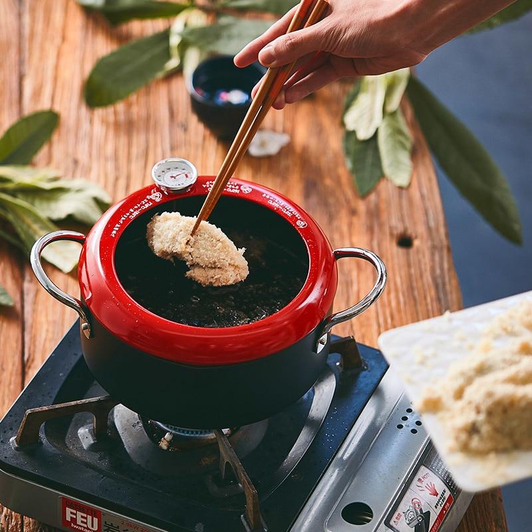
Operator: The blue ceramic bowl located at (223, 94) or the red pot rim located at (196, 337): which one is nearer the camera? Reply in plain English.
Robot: The red pot rim is nearer.
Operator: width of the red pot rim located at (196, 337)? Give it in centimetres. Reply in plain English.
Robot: Around 19.1 cm, I'd say.
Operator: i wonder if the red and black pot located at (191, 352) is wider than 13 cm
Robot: Yep
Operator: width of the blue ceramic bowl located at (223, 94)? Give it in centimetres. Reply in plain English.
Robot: Best guess: 9.1 cm.
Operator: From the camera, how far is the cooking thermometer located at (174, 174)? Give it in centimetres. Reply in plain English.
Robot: It's about 97.3 cm away.
